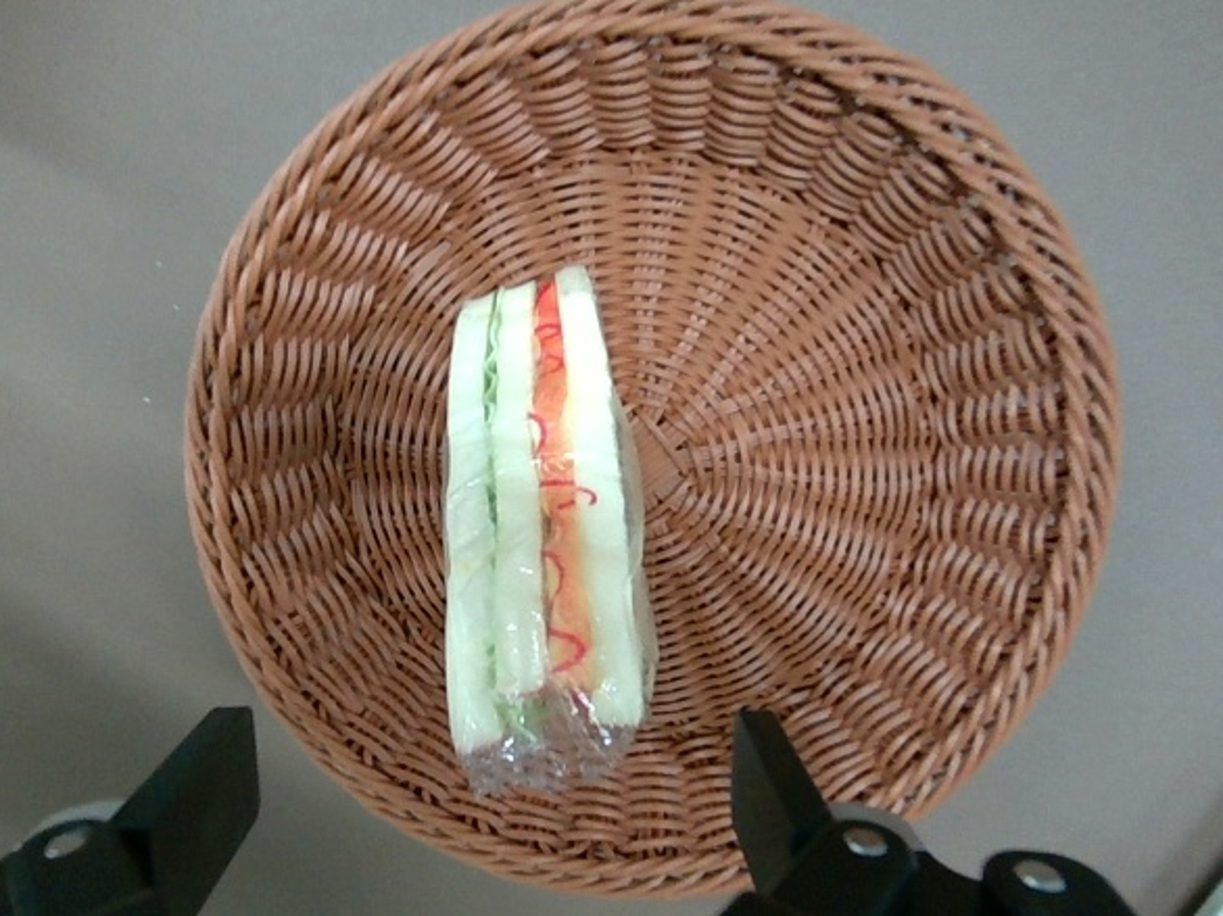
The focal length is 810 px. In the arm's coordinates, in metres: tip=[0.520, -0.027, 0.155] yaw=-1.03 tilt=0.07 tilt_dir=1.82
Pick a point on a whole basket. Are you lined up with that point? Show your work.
Whole basket: pixel (858, 339)
Spot straight below the gripper: (518, 662)
Gap right in the picture: about 0.109 m
Gap up in the picture: about 0.077 m
Picture right, in the arm's axes = (cos(yaw), sin(yaw)) = (cos(-1.03), sin(-1.03)) = (0.515, -0.857)
Picture up, in the arm's axes = (-sin(yaw), cos(yaw)) = (0.857, 0.515)
Move = gap right * picture right + gap up * picture up = 0.109 * (0.515, -0.857) + 0.077 * (0.857, 0.515) = (0.122, -0.054) m
Goal = tip + move = (0.520, -0.027) + (0.122, -0.054) = (0.642, -0.081) m
Length of the move = sqrt(0.122^2 + (-0.054)^2) = 0.133 m
Lined up (within 0.02 m)? 0.133 >= 0.02, so no
